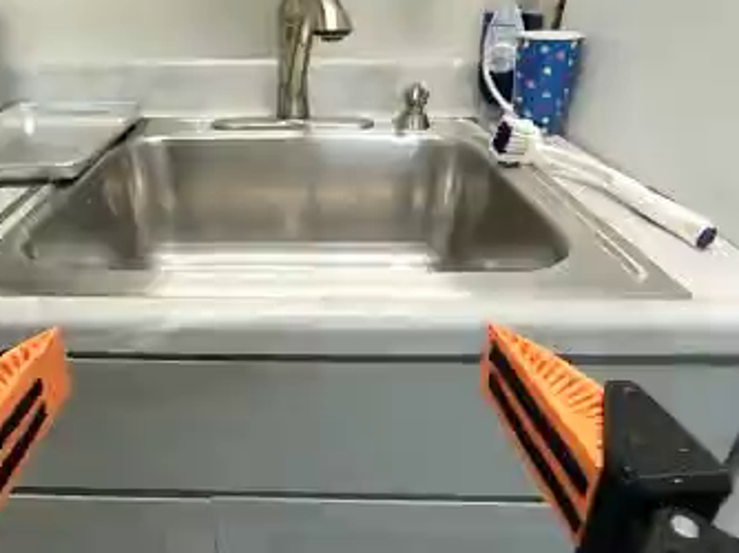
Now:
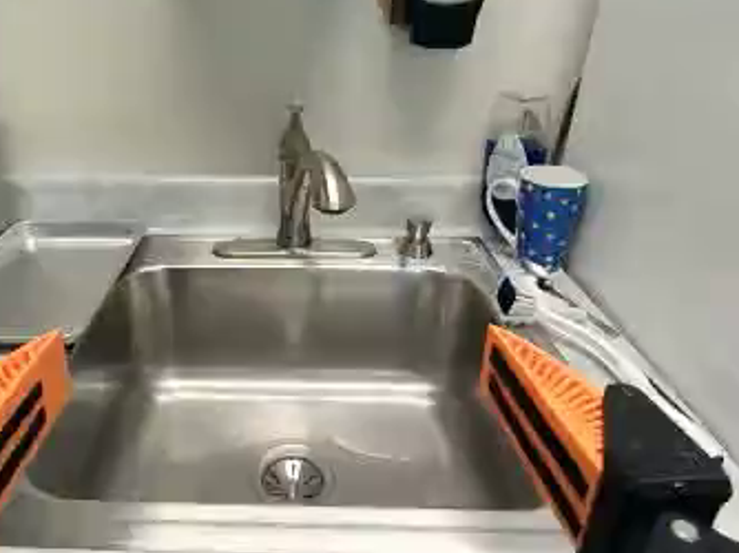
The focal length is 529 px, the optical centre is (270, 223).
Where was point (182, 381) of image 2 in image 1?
[181, 256]
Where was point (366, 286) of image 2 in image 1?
[364, 156]
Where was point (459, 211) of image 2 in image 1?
[456, 88]
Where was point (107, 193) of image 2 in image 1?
[107, 76]
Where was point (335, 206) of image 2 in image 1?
[332, 29]
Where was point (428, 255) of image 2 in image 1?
[425, 127]
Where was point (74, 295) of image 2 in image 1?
[74, 153]
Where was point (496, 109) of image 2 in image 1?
out of view
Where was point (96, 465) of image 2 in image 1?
hidden
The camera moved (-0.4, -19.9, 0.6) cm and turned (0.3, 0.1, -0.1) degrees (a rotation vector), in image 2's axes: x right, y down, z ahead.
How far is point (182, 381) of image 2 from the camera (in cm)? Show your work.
In image 1: (181, 256)
Lens distortion: small
Without the rotation = (181, 256) rotated by (-0.3, -0.1, 0.1) degrees = (180, 259)
Disparity in y = 259 - 381 = -122 px
Pixels from centre = 259 - 223 = 36 px
Depth = (focal length × move down - pixels from centre × move ahead) / disparity = (529 × (-19.9) - 36 × 0.6) / (-122) = (-10527.1 - 21.6) / (-122) = -10548.7 / (-122) = 86.5 cm
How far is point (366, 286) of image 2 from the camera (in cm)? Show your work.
In image 1: (364, 156)
Lens distortion: small
Without the rotation = (364, 156) rotated by (-0.3, -0.1, 0.1) degrees = (363, 159)
Disparity in y = 159 - 286 = -127 px
Pixels from centre = 159 - 223 = -64 px
Depth = (focal length × move down - pixels from centre × move ahead) / disparity = (529 × (-19.9) - (-64) × 0.6) / (-127) = (-10527.1 - (-38.4)) / (-127) = -10488.7 / (-127) = 82.6 cm
